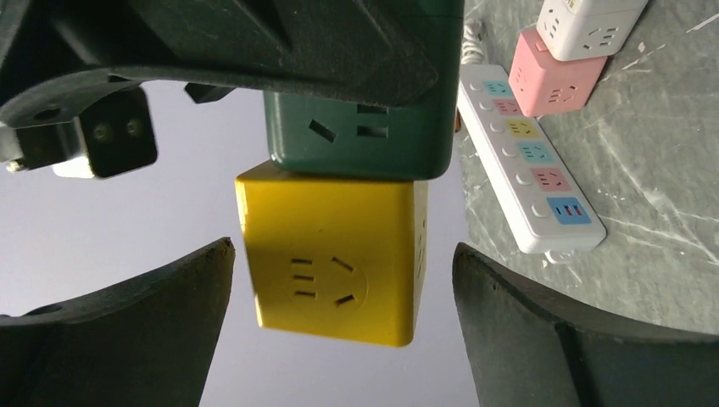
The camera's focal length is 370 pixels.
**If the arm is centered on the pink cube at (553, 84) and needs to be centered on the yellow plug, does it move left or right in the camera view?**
left

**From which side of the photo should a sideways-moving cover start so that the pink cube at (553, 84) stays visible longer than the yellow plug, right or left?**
left

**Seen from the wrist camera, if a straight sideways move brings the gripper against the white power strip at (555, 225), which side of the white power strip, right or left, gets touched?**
left

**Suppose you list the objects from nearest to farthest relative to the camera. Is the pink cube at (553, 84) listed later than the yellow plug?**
yes

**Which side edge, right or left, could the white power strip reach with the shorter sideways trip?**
right

